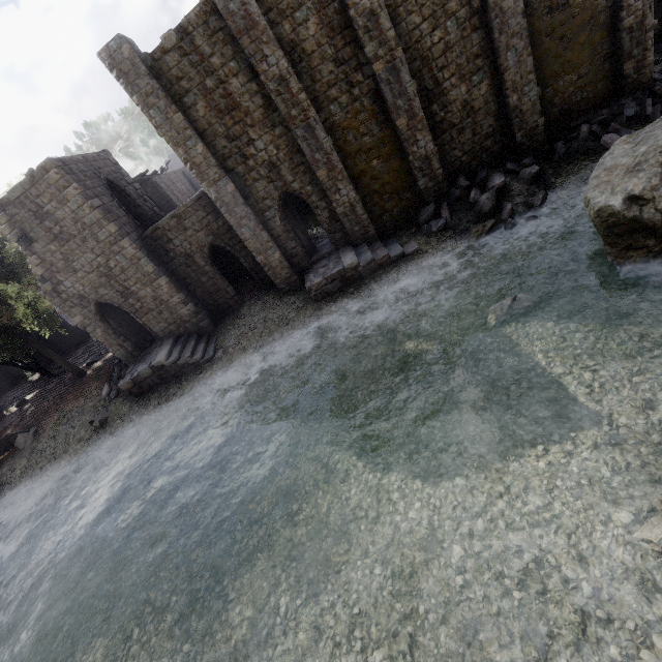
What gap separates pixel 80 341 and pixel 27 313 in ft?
53.6

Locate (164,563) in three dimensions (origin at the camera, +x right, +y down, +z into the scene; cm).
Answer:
(-556, 778, 1109)

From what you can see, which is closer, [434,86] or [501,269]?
[501,269]

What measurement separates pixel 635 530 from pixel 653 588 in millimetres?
956

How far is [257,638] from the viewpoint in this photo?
8094 millimetres

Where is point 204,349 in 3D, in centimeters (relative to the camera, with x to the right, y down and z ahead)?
(-721, 103, 1883)

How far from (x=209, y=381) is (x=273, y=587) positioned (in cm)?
1077

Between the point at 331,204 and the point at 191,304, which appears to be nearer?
the point at 331,204

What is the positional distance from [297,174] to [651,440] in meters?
16.2

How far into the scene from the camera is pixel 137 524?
13023mm

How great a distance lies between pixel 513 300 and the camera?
11.4 meters

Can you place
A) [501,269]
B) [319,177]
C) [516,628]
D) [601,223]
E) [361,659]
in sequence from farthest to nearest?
[319,177]
[501,269]
[601,223]
[361,659]
[516,628]

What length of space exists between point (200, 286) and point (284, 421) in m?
10.9

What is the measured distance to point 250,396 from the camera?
15430 mm

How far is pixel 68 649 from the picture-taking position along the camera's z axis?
412 inches

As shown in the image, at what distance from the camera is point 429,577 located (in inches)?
289

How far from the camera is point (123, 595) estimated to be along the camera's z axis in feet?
35.9

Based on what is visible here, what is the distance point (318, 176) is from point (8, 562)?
74.0 ft

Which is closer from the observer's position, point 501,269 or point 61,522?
point 501,269

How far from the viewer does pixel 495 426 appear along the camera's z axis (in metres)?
9.14

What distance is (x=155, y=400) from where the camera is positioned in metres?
18.3

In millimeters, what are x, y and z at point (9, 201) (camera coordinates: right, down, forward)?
(-14888, -6018, 15344)

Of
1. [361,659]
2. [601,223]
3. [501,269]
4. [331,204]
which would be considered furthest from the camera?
[331,204]
